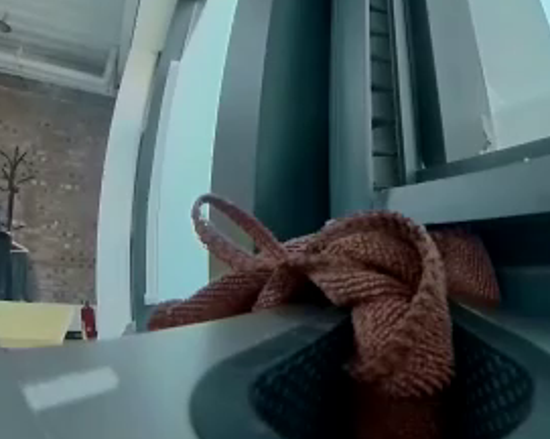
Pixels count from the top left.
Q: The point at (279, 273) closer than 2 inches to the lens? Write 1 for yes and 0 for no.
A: 0
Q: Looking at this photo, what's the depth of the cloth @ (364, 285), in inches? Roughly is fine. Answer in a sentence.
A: I'd say 3 inches.
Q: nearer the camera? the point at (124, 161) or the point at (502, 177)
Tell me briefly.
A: Going with the point at (502, 177).
